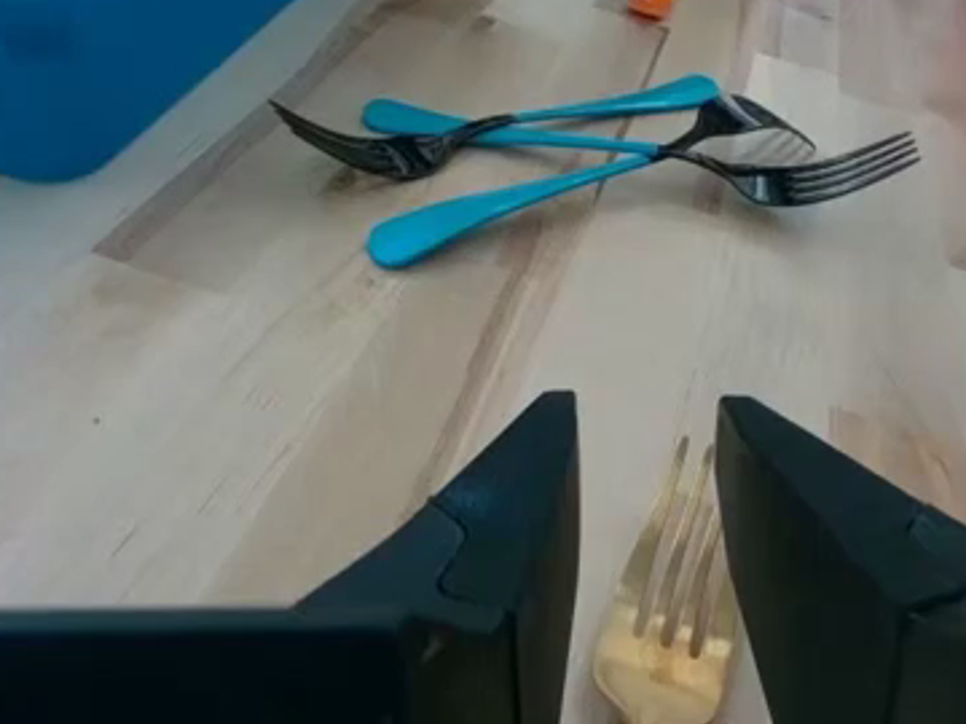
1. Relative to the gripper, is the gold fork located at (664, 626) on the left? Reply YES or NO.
NO.
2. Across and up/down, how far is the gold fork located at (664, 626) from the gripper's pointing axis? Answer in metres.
Right 0.010 m, then down 0.083 m.
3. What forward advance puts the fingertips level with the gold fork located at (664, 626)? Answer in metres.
Roughly 0.059 m.
